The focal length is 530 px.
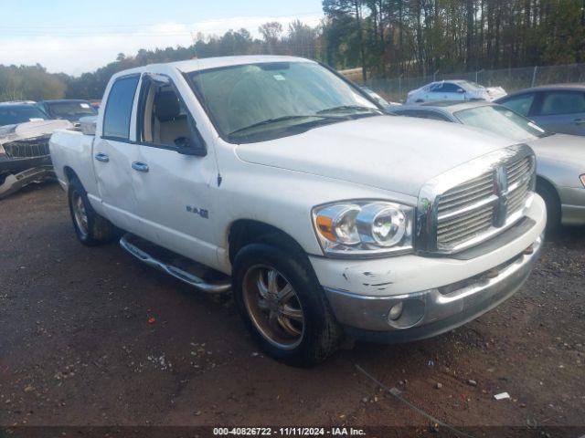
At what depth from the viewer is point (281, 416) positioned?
118 inches

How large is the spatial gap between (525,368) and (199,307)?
2.55m

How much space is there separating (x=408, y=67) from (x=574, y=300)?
51215 mm

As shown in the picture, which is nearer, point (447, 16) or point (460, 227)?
point (460, 227)

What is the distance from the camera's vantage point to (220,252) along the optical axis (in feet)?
12.3

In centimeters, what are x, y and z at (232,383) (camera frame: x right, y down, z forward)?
(-38, 104, 336)

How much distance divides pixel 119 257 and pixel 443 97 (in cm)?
2174

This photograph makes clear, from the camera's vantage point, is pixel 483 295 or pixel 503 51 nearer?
pixel 483 295

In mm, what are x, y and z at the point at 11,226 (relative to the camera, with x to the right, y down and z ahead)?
(-4241, 117, 8016)

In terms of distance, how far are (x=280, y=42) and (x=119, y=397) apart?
179 ft

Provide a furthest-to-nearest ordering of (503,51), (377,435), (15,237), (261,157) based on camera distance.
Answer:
(503,51) → (15,237) → (261,157) → (377,435)

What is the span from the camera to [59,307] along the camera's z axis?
189 inches

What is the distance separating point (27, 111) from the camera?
12594mm

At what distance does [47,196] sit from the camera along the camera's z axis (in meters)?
10.1

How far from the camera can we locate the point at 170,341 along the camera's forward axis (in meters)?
3.96

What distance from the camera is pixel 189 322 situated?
4246 mm

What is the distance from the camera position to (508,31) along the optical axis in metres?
39.6

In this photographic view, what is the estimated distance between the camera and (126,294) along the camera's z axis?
4.93 m

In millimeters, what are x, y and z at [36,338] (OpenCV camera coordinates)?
(-2038, 948, 4223)

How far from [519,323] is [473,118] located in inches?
138

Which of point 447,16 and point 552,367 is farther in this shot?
point 447,16

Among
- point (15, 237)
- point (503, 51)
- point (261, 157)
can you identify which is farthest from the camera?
point (503, 51)

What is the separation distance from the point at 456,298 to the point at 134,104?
10.7 feet
